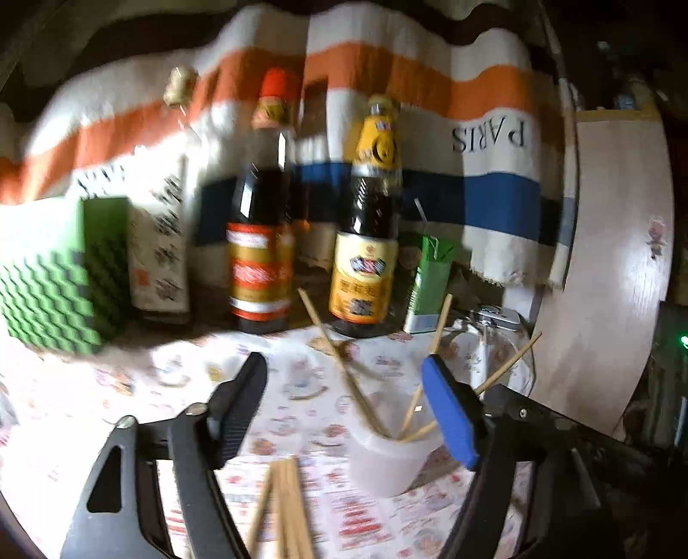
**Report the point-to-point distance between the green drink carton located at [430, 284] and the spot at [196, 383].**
254 millimetres

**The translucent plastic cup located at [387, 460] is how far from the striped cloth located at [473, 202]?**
290 millimetres

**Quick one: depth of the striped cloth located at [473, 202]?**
278 millimetres

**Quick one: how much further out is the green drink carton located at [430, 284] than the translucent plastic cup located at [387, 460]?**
87 millimetres

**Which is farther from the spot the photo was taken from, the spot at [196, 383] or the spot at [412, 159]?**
the spot at [412, 159]

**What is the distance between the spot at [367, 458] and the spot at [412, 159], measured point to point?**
314 millimetres

